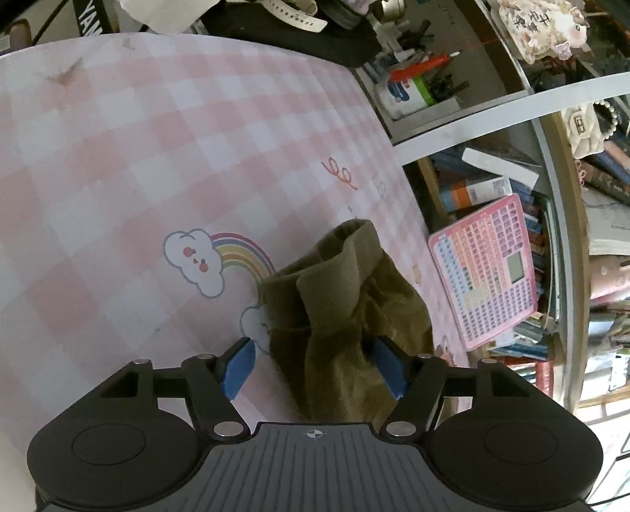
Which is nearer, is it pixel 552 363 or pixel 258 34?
pixel 258 34

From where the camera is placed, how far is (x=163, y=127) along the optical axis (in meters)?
0.139

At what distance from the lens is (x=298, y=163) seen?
0.238m

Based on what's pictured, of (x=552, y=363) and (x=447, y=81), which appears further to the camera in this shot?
(x=552, y=363)

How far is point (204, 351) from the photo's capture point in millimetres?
138

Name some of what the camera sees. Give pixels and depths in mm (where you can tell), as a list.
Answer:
- white watch strap (291,15)
- bookshelf (491,184): 454 mm
- pink checked table cover (157,157): 135 mm
- pink toy keyboard (488,271): 515 mm
- olive-green garment (342,307)

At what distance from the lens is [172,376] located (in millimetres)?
86

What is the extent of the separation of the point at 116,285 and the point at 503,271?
0.619m

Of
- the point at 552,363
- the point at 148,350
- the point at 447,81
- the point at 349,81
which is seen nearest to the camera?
the point at 148,350

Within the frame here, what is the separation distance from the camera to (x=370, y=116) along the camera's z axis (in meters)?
0.429

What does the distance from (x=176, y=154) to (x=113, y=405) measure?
0.444ft

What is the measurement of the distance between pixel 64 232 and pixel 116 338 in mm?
51

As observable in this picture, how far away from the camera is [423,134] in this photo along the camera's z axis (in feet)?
1.471

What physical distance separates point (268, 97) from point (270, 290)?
17.4 cm

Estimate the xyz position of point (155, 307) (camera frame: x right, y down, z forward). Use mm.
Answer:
(-74, 16, 122)

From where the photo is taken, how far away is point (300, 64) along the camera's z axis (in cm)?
28.7

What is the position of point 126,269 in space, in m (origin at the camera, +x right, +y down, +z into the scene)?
(-0.085, -0.001, 0.113)

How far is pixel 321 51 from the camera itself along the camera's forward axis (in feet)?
1.035
